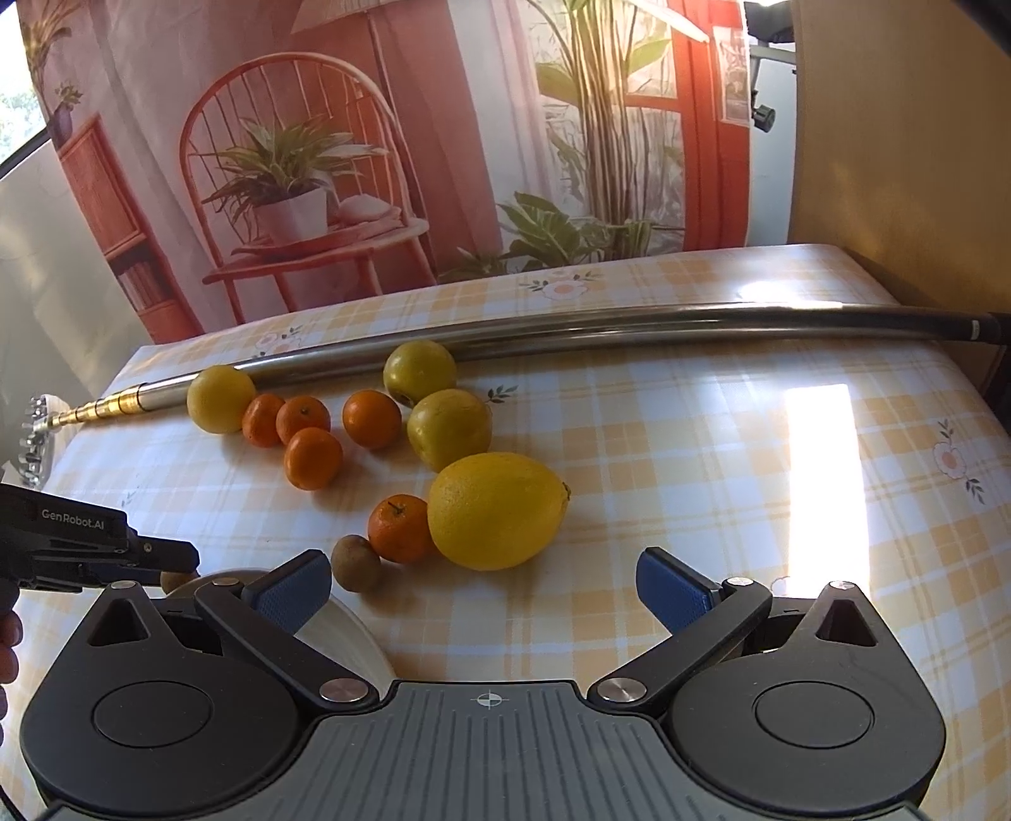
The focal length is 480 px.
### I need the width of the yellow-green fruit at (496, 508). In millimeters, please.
59 mm

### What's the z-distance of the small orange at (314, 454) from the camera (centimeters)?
27.0 cm

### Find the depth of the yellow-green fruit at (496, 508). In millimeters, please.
196 mm

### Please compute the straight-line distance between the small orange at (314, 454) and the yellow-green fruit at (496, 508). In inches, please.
5.2 in

